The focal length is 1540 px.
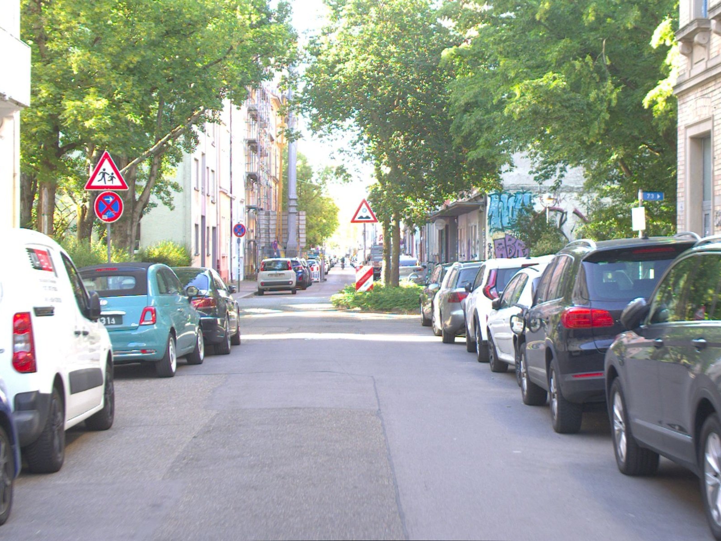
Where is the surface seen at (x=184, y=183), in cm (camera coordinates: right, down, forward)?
(-640, -316, 5634)

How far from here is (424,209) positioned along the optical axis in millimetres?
44463

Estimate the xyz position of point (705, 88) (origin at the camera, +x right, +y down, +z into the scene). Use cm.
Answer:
(551, -289, 2459)

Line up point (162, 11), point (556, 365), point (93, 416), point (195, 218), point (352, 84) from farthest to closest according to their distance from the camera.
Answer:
point (195, 218) > point (352, 84) > point (162, 11) > point (556, 365) > point (93, 416)

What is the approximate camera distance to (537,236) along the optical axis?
5046cm

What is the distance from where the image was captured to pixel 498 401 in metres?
17.0

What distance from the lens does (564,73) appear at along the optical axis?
31.0m

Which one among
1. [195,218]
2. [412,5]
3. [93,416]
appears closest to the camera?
[93,416]

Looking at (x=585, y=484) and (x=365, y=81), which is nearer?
(x=585, y=484)

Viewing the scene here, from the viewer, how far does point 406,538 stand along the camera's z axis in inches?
340

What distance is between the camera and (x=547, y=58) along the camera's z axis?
31446 millimetres

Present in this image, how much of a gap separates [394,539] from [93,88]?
2633 centimetres

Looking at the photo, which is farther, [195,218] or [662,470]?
[195,218]

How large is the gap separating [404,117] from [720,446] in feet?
126

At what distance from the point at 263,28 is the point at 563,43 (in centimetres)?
1241

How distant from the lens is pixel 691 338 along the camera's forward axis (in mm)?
9089

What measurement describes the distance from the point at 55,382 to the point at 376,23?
115ft

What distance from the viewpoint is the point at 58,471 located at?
35.6 feet

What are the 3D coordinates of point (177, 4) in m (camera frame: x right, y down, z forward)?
(-4.73, -6.84, 39.98)

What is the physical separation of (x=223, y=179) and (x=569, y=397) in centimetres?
5995

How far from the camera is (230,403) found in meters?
16.5

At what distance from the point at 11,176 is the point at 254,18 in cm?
1478

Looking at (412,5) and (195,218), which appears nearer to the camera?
(412,5)
